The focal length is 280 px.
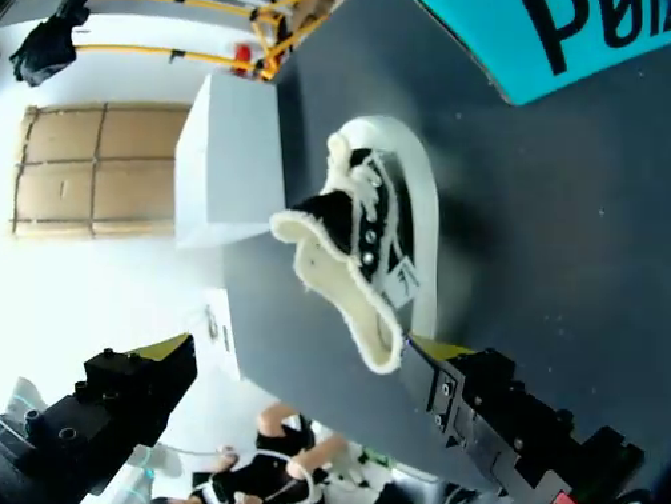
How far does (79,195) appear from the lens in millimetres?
983

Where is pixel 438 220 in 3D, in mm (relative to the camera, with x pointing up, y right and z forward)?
(29, 100, 260)

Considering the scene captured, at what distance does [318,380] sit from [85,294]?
4.753 feet

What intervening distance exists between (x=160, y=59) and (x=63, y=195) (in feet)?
3.892

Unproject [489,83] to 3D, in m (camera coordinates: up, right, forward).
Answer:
(0.149, 0.146, 0.196)

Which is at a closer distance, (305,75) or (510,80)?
(510,80)

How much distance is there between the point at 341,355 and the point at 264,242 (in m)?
0.286

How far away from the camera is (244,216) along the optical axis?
0.434 metres

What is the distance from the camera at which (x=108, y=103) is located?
107.7 cm

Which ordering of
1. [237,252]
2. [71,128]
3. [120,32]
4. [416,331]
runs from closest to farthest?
[416,331], [237,252], [71,128], [120,32]

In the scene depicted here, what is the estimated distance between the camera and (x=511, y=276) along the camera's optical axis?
0.204 meters

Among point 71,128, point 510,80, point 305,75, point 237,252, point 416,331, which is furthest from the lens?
point 71,128

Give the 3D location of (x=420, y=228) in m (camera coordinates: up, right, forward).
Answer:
(0.020, 0.076, 0.245)

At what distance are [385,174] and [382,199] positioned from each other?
0.91 inches

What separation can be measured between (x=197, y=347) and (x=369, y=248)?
1574 millimetres

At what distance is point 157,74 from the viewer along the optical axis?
1.353 m

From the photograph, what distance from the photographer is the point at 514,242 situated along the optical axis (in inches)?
7.92

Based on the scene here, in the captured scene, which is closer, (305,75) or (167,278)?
(305,75)

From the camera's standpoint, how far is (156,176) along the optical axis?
1250 millimetres

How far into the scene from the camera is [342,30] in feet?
1.082

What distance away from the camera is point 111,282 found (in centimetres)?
116.8

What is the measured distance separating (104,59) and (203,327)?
197.7 cm
